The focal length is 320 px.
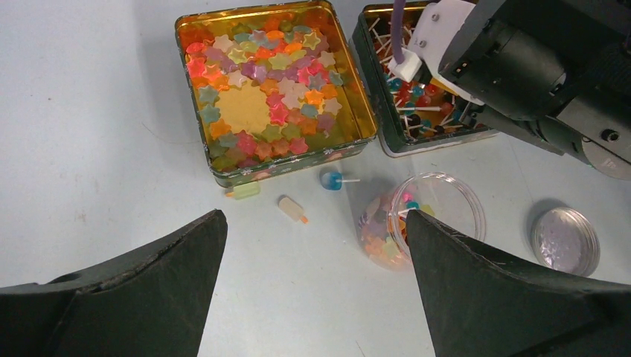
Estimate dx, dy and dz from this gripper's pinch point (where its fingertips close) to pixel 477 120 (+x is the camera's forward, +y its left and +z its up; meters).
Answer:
(0.111, -0.133, 0.066)

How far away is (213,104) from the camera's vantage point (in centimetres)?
34.5

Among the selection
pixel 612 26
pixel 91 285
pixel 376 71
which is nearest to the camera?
pixel 91 285

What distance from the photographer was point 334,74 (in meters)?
0.378

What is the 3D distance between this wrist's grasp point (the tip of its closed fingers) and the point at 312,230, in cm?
19.3

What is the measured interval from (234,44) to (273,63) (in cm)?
4.7

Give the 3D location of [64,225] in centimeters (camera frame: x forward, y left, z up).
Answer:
(29.6, 23.7, -4.3)

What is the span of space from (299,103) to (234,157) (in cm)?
9.6

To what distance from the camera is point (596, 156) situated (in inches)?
6.32

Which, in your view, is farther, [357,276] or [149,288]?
[357,276]

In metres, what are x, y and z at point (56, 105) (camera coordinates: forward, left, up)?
(0.323, 0.267, 0.076)

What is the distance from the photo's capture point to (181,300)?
10.2 cm

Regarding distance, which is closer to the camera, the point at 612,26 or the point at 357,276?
the point at 612,26

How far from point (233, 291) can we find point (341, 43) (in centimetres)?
28.6

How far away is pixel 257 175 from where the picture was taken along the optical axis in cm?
32.0

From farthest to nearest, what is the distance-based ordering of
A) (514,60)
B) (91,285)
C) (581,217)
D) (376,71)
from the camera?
1. (581,217)
2. (376,71)
3. (514,60)
4. (91,285)

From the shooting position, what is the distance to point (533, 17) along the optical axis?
13.4 centimetres

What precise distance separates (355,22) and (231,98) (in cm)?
19.8

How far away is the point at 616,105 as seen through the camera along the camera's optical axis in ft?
0.473

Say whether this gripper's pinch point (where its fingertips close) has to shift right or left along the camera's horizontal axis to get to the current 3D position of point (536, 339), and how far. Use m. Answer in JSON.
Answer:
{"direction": "right", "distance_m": 0.044}

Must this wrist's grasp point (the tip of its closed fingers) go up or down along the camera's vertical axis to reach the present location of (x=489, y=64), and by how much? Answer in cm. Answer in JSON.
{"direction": "up", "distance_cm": 7.3}

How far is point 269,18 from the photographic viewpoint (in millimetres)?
358

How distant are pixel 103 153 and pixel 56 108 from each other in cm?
6.8

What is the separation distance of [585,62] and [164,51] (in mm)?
376

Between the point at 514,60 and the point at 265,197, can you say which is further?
the point at 265,197

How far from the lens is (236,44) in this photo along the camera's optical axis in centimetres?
35.9

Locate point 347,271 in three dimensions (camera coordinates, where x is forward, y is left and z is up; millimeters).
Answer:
(334, -31, -97)
